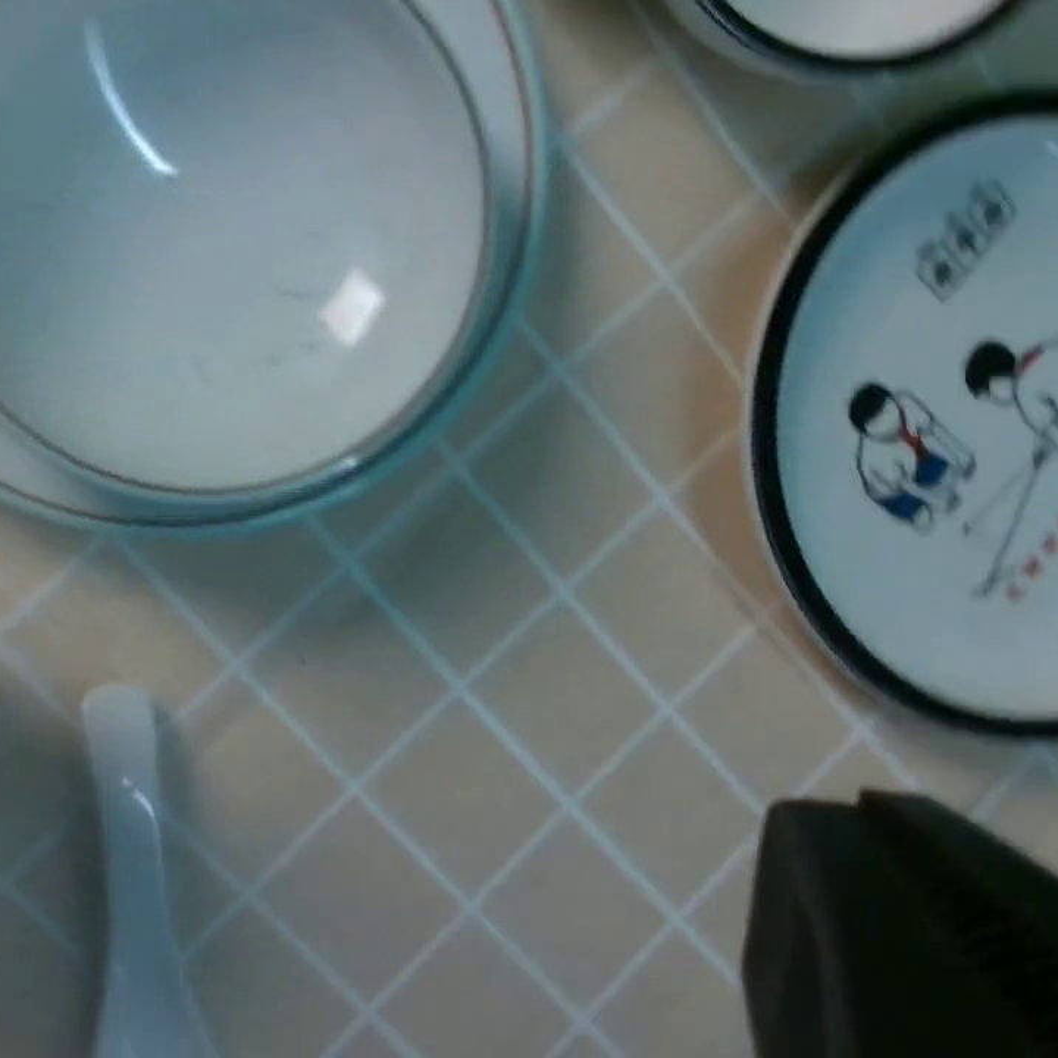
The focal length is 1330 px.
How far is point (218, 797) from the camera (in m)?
0.34
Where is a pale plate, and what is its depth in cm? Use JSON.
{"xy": [1019, 409], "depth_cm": 38.8}
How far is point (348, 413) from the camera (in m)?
0.33
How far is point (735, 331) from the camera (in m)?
0.37
